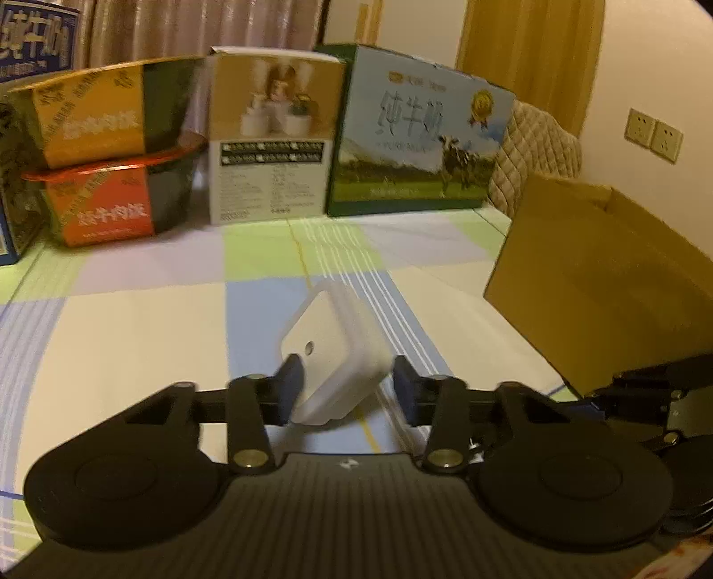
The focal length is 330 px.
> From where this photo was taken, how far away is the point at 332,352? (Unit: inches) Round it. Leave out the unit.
6
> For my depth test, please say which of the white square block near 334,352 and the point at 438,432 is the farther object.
white square block near 334,352
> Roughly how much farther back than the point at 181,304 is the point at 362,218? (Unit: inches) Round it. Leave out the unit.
7
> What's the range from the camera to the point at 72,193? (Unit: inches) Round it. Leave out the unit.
8
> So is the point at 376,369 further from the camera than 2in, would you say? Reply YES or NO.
YES
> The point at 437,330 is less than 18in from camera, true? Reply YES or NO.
YES
